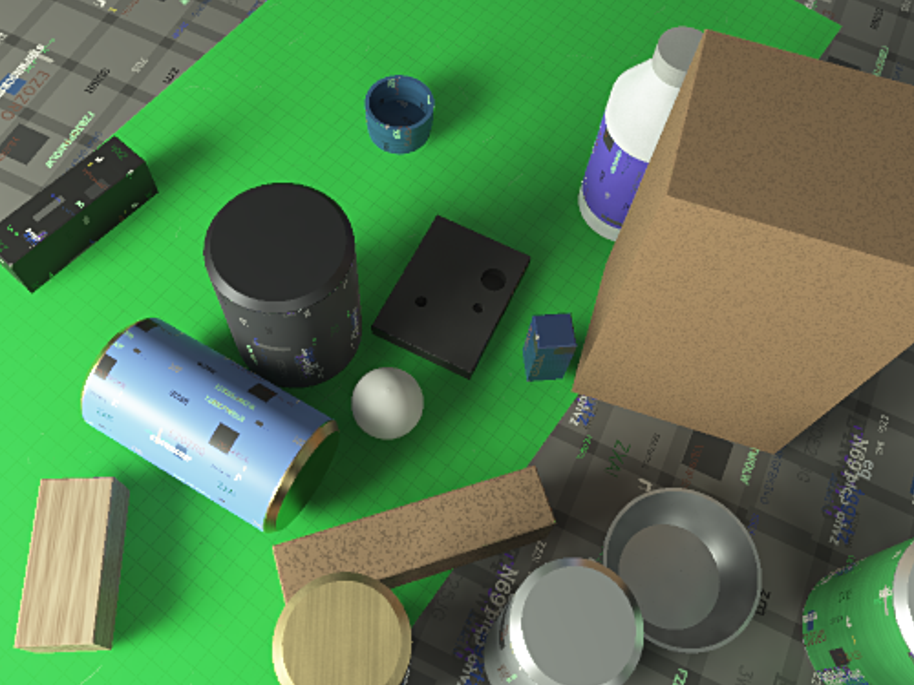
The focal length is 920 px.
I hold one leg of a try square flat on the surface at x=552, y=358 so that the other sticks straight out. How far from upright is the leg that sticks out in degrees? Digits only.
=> 90
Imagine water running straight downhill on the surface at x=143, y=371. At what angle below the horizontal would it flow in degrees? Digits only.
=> 3
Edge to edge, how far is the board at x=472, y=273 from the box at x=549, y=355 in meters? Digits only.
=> 0.020
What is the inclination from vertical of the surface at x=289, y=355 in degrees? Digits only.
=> 0
